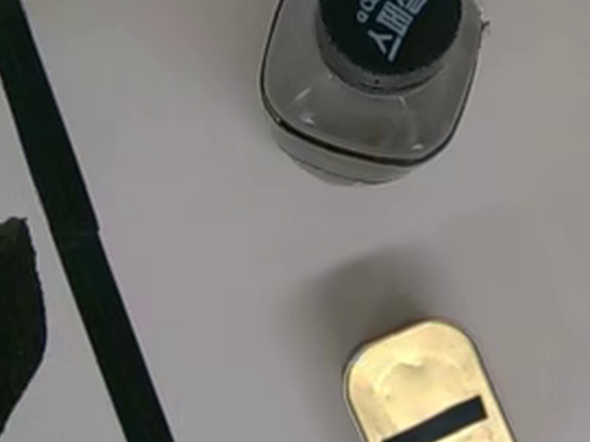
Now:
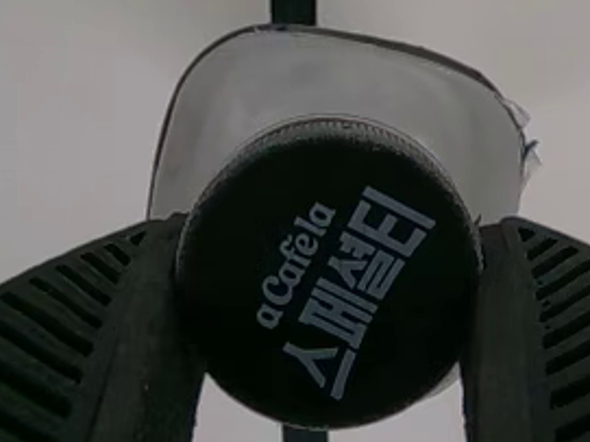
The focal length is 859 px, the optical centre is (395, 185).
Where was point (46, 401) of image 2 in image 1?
on the gripper
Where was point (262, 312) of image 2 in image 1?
moved
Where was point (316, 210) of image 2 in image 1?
moved
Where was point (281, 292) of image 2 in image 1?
moved
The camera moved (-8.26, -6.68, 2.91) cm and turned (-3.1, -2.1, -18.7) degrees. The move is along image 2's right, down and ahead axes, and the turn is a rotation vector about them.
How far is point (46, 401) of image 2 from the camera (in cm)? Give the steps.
Match in image 1: it moves with the camera, so can't triangulate
Depth by eye ≈ 8.4 cm
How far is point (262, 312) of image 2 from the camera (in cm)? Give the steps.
Match in image 1: it moved, so can't triangulate
Depth by eye ≈ 10.9 cm
